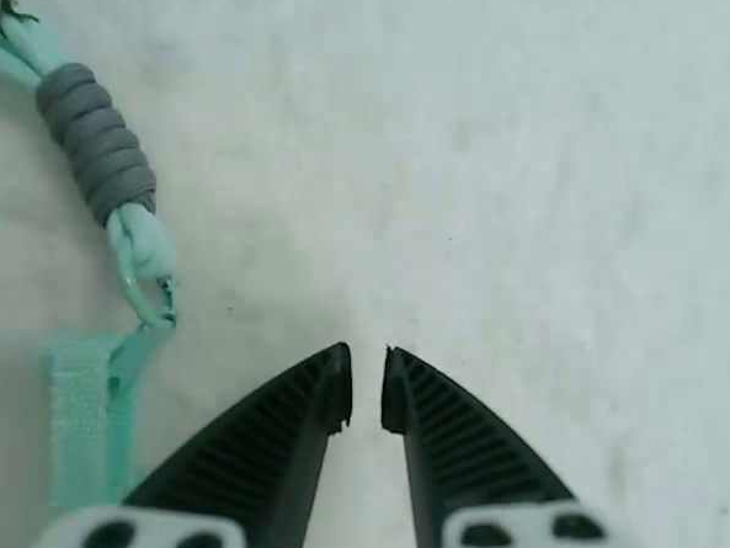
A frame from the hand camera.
**Question:** What is the distance between the camera and the spot at pixel (413,230)?
**Answer:** 16.2 centimeters.

**Question:** What is the distance between the camera and the spot at pixel (267,320)?
**Answer:** 15.6 centimeters.

**Question:** What is the distance between the camera and the spot at pixel (655,277)?
**Answer:** 16.7 centimeters.

**Question:** What is the distance between the camera and the spot at pixel (494,346)?
**Answer:** 16.2 centimeters.

**Question:** What is the distance between the camera and the spot at pixel (90,49)?
**Answer:** 15.6 centimeters.

**Question:** What is the distance between the camera and the spot at pixel (203,527)?
**Answer:** 7.6 centimeters.

**Question:** 26 centimeters: is the spot at pixel (371,498) farther than that from the camera? (Y/N)
**Answer:** N.

